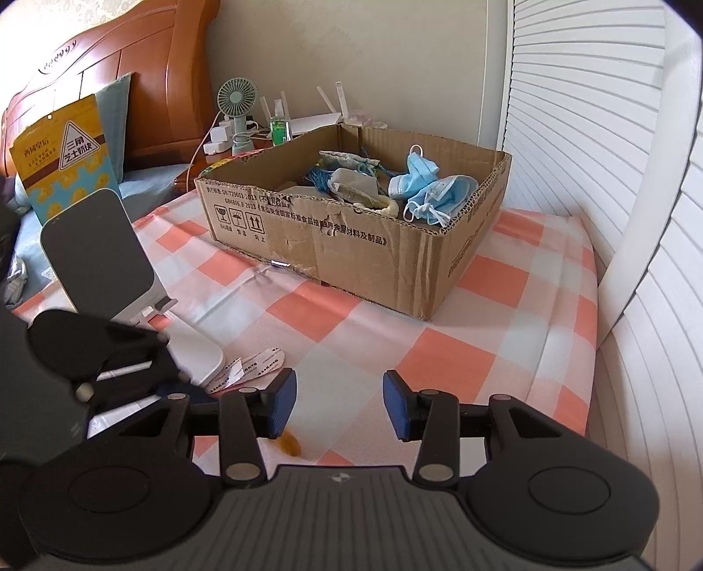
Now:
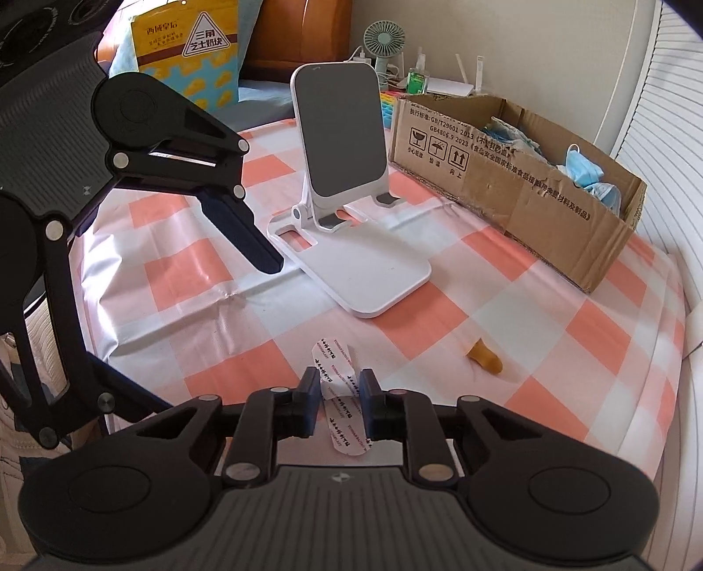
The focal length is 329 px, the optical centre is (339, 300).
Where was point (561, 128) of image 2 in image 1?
[403, 134]
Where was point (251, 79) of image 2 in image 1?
[136, 170]
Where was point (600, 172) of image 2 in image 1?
[434, 169]
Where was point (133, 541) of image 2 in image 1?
on the gripper
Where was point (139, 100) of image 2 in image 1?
moved
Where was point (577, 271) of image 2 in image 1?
[402, 302]
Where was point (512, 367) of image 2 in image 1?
[306, 445]
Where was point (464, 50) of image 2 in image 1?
[325, 80]
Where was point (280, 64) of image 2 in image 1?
[155, 149]
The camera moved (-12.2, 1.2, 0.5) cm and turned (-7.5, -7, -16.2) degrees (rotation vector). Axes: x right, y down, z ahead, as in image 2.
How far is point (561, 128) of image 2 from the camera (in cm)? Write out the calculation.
In image 1: (403, 134)
Lens distortion: too large to triangulate
Depth ~ 33.8 cm
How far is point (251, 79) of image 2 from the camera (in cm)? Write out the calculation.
In image 1: (136, 170)
Lens distortion: too large to triangulate
Depth ~ 86.1 cm
